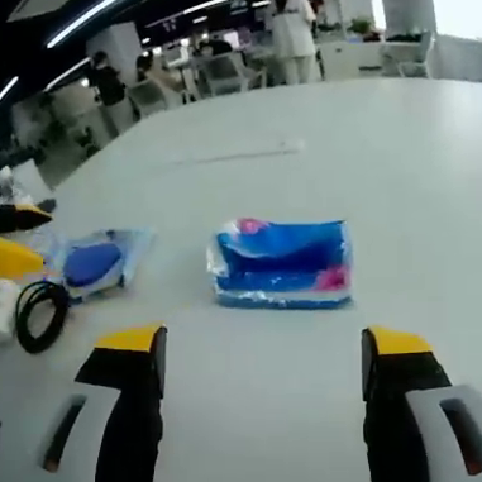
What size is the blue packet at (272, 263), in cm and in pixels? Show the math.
Actual size ≈ 13.7 cm
Edge pixels: (207, 262), (350, 266)
Size in pixels = √((350 - 207)² + (266 - 262)²) = 143 px
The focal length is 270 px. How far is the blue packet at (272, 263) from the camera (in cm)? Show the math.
Distance = focal length × actual size / size in pixels = 270 × 13.7 / 143 = 25.9 cm
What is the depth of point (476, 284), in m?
0.182
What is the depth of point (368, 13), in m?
3.958
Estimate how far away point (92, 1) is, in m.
2.634
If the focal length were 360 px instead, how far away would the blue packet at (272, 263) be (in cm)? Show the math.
Distance = focal length × actual size / size in pixels = 360 × 13.7 / 143 = 34.5 cm
